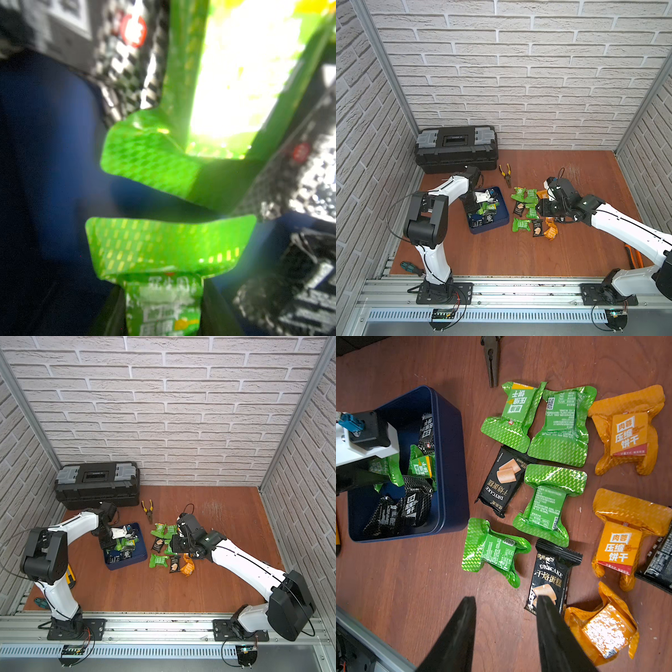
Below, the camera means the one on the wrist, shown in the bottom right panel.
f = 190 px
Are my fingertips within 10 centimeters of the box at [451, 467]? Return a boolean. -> false
